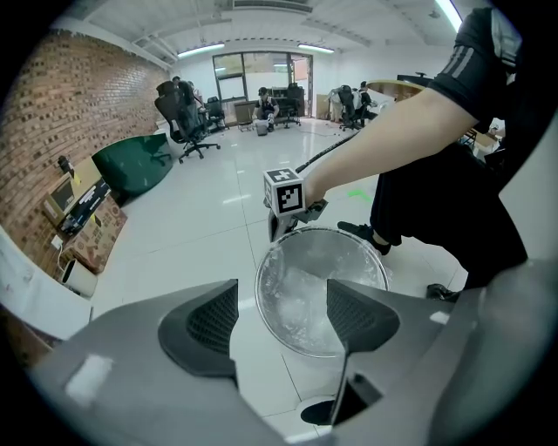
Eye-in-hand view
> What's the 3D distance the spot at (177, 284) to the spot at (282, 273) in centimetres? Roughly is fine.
54
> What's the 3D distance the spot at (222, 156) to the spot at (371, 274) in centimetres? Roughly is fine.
191
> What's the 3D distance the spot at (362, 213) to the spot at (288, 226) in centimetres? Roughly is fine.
66
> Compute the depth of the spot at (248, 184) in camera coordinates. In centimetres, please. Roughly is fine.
101
